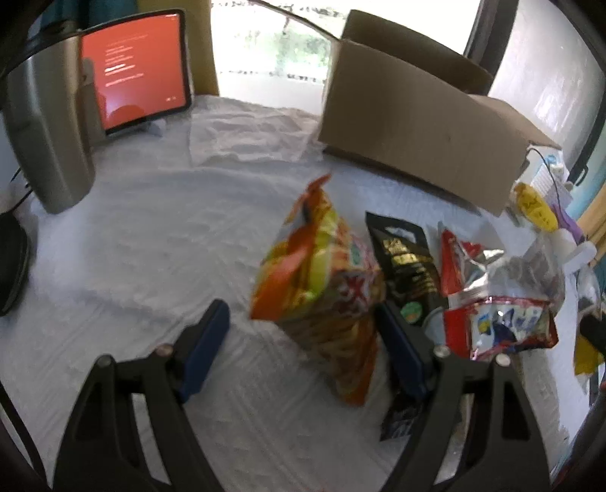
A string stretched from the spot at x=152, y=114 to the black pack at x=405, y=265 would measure 31 cm.
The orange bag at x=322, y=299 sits 7 cm from the camera.
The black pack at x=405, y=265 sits 13 cm from the camera.
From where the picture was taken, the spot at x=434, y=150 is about 19 cm away.
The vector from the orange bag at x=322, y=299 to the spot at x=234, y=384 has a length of 7 cm.
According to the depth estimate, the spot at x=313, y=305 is 7 cm from the camera.
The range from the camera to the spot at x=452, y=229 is 21 cm.
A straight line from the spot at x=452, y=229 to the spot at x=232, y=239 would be 22 cm long.
